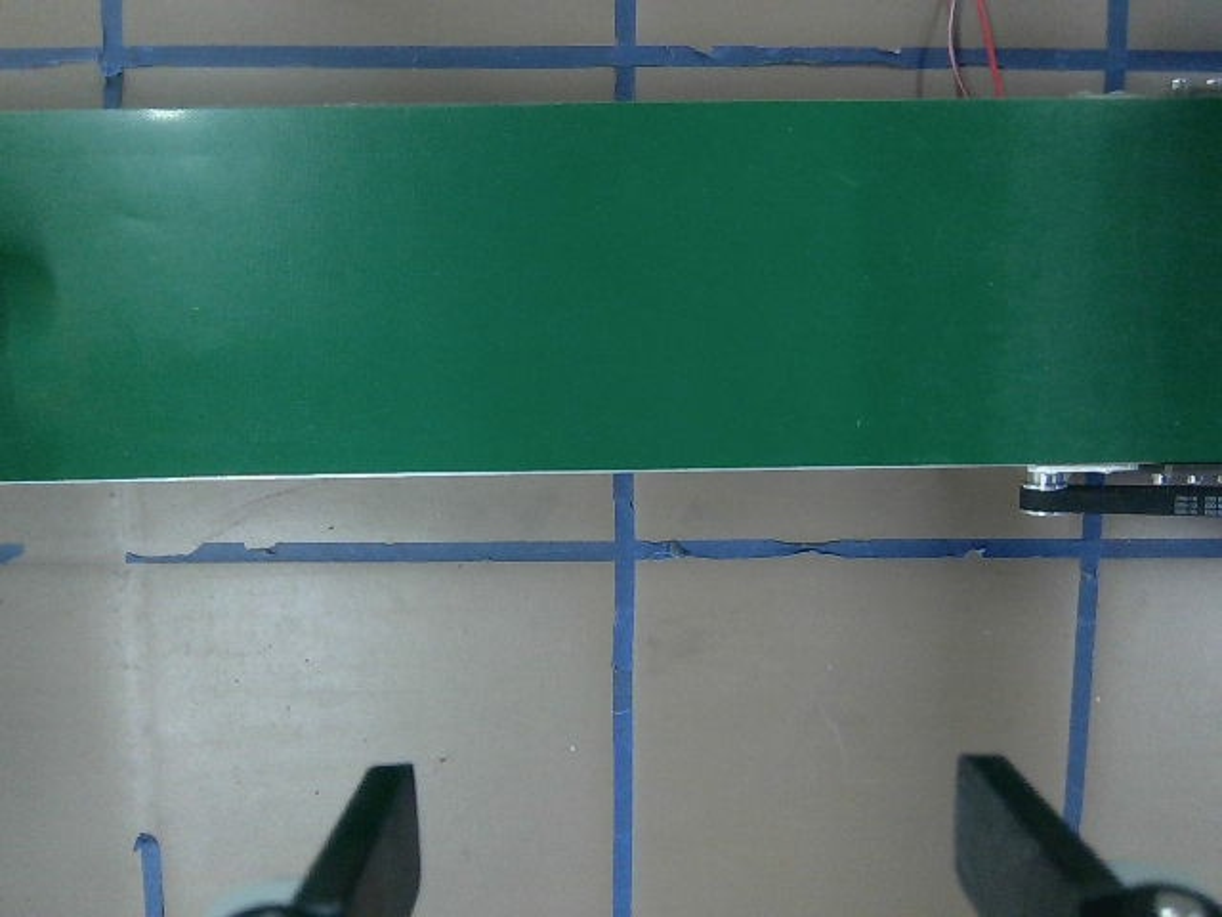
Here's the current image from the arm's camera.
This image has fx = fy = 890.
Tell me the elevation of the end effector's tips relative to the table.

289 millimeters

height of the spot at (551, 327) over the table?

70 millimeters

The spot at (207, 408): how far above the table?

72 millimeters

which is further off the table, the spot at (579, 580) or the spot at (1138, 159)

the spot at (1138, 159)

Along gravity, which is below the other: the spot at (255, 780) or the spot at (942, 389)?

the spot at (255, 780)

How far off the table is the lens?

440 millimeters

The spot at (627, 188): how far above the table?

69 millimeters

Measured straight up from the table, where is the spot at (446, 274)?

69 millimeters

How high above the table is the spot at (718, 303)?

70 millimeters

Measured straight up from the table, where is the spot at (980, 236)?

70 millimeters

